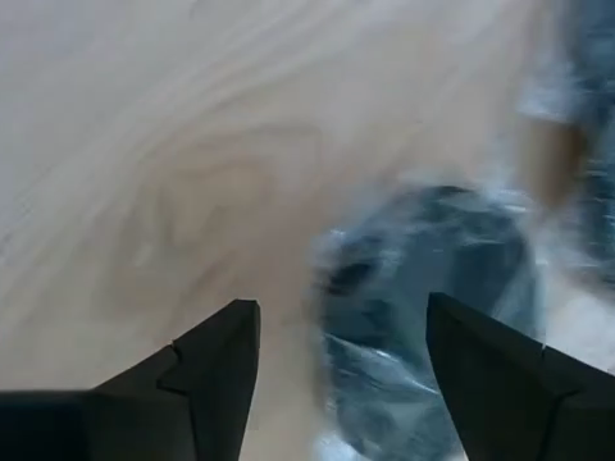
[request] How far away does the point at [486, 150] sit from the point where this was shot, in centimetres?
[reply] 14.1cm or so.
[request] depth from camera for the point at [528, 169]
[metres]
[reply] 0.146m or so.
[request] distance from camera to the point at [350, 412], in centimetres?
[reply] The depth is 14.0cm.
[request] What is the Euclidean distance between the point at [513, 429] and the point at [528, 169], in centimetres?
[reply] About 10.4cm.
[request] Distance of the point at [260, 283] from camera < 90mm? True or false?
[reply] False.
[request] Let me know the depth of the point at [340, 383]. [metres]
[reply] It's roughly 0.136m from the lens.
